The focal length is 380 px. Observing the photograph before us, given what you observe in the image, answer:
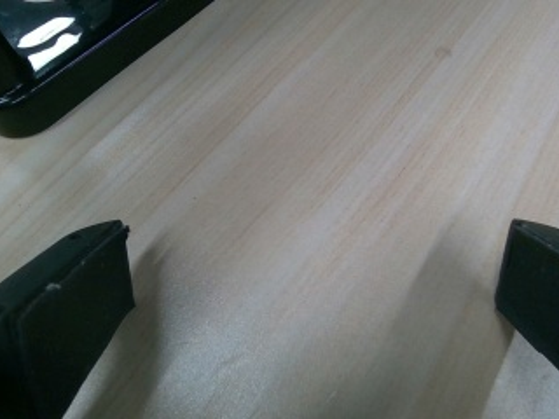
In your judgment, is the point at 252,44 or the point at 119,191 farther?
the point at 252,44

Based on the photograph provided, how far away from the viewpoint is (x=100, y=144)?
117mm

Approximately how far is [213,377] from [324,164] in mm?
66

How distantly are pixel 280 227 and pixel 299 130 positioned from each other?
1.37 inches

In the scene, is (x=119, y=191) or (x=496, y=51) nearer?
(x=119, y=191)

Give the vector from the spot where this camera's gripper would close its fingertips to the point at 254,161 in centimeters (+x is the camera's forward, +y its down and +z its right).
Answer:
(0.2, -2.2, -1.6)

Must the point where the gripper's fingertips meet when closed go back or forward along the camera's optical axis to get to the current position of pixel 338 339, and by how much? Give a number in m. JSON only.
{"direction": "back", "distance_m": 0.020}

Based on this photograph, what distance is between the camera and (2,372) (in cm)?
5.2

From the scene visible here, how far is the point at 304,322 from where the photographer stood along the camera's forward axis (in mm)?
95

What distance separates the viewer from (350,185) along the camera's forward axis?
11.3cm

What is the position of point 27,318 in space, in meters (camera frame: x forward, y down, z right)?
(0.052, 0.015, -0.035)

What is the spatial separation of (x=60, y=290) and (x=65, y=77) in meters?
0.084

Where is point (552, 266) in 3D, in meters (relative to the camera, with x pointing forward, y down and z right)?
(0.073, 0.011, 0.052)

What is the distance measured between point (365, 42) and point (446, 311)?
0.325 feet

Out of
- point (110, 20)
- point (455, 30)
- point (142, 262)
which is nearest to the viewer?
point (142, 262)

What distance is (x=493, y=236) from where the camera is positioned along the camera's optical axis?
0.107 m

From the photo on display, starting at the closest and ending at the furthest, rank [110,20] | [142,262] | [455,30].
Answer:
[142,262], [110,20], [455,30]

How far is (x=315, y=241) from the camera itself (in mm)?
105

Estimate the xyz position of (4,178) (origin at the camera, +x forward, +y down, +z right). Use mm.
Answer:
(110, -9, -81)

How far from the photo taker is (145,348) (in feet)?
0.299

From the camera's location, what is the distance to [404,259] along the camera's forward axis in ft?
0.338

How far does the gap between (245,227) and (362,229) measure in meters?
0.033

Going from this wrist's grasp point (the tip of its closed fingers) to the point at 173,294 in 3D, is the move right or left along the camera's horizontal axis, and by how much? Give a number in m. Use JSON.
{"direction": "left", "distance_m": 0.036}

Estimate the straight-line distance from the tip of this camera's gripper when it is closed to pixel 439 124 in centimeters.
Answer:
5.7

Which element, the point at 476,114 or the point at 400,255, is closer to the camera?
the point at 400,255

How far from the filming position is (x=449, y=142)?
0.121 meters

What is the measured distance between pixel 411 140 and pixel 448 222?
29 millimetres
